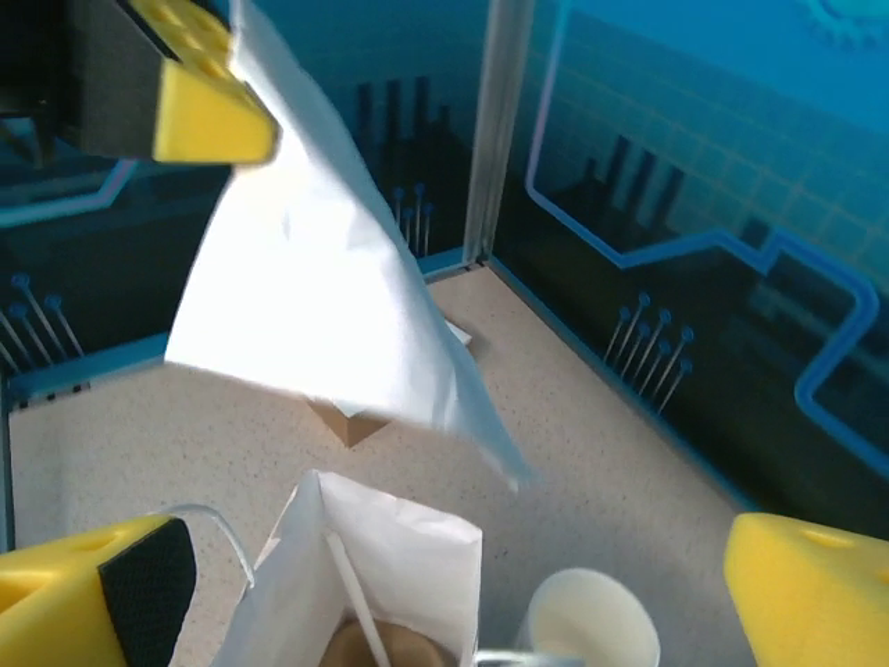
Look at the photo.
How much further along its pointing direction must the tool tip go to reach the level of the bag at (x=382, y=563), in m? 0.201m
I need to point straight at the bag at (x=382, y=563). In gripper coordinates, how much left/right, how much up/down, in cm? 4.7cm left, 23.5cm down
